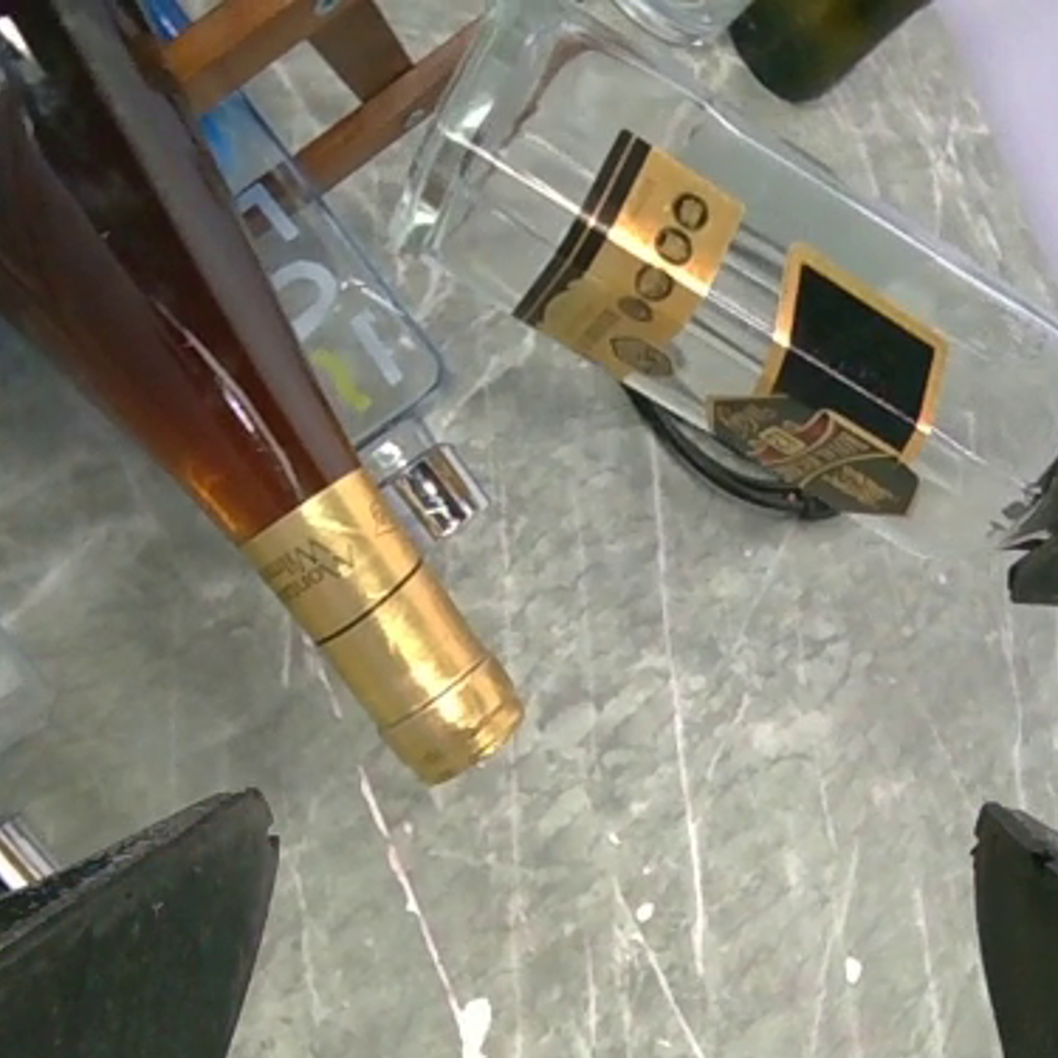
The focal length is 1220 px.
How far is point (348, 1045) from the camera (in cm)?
36.2
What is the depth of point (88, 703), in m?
0.344
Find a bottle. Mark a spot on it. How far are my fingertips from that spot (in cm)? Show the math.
Where the fingertips would meet: at (618, 828), depth ≈ 14.9 cm
Bottle: at (658, 238), depth ≈ 29.9 cm
Ahead = object depth - fingertip depth = 29.9 - 14.9 = 15.0 cm
Right of the fingertips ≈ 0.4 cm
Down from the fingertips ≈ -12.7 cm
Distance = √(ahead² + right² + down²) = √(15.0² + 0.4² + (-12.7)²) = 19.7 cm
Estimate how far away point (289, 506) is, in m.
0.236
